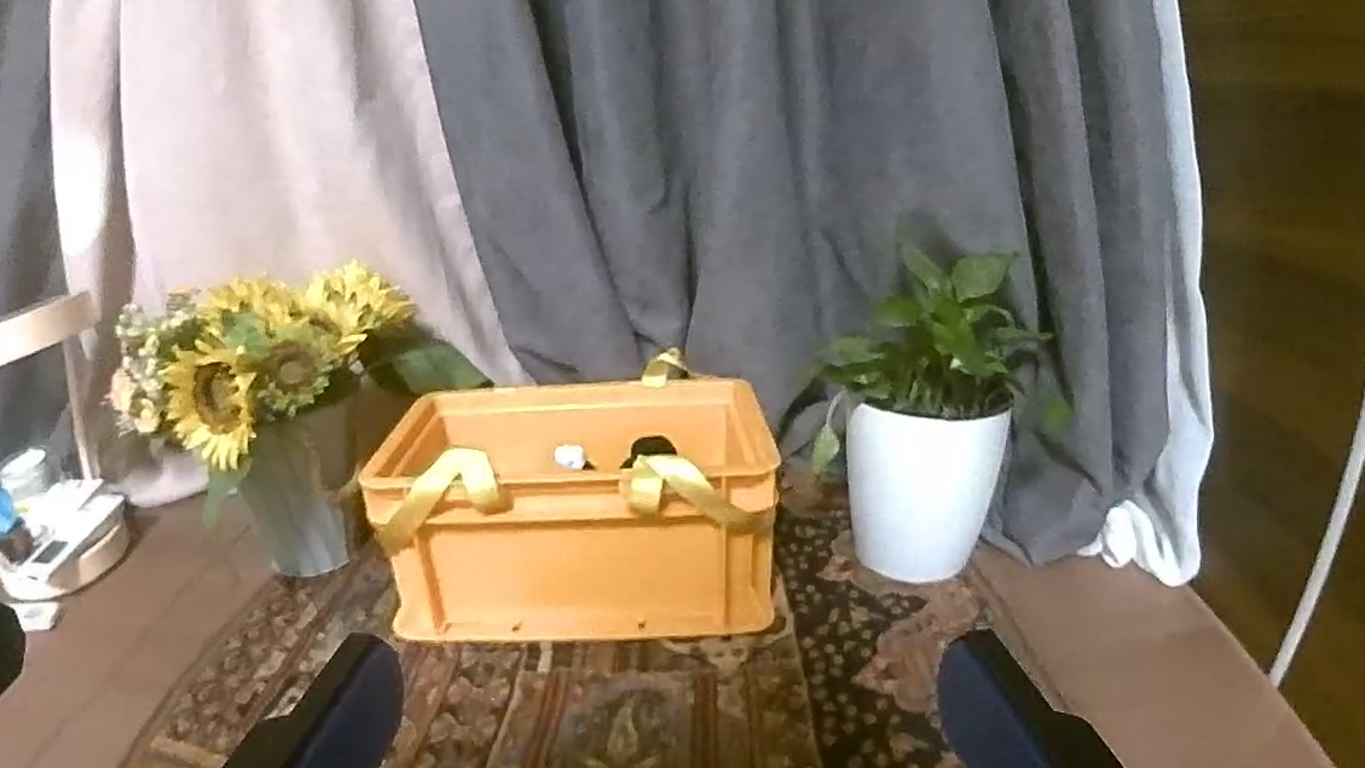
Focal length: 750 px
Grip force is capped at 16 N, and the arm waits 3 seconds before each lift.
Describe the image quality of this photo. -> Slightly soft and grainy
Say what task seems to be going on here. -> A gripper seems to be approaching a crate, perhaps to handle it or something inside it.
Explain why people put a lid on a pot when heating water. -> A lid traps heat and steam, so the water boils faster.
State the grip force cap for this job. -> The grip force is capped at 16 N.
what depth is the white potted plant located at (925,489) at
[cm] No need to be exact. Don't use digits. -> fifty-six centimetres
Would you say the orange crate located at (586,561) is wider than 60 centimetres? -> no
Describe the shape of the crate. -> Rectangular with an open top
